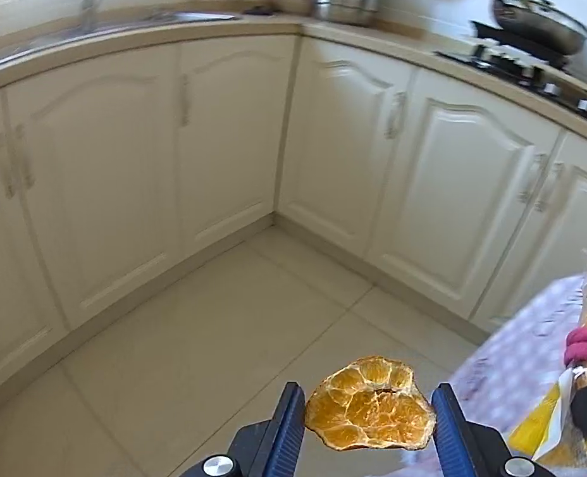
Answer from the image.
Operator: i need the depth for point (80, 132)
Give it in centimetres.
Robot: It's about 74.2 centimetres away.
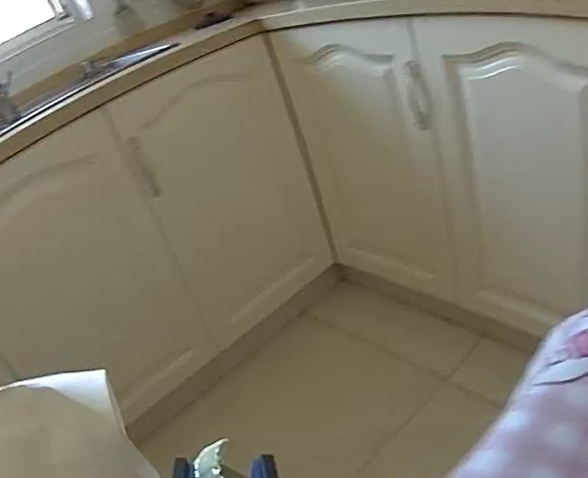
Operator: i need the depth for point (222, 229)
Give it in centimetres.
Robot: It's about 120.1 centimetres away.
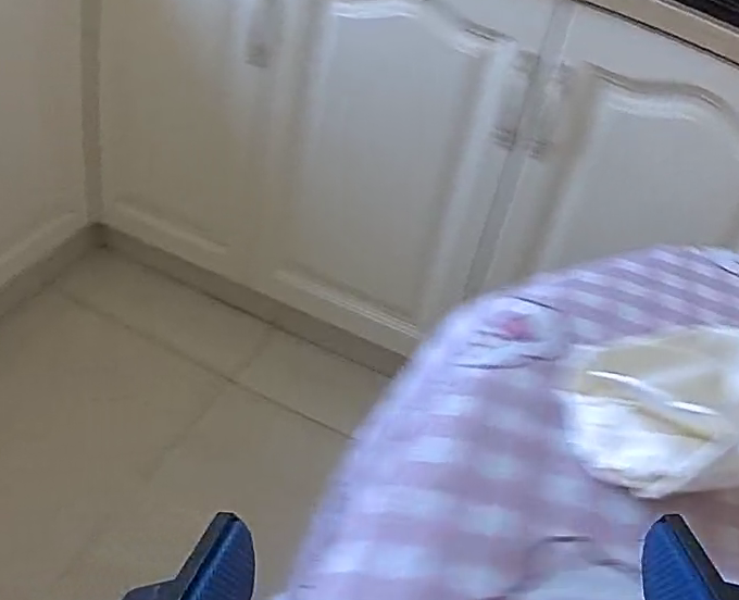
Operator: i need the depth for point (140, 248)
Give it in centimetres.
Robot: It's about 134.6 centimetres away.
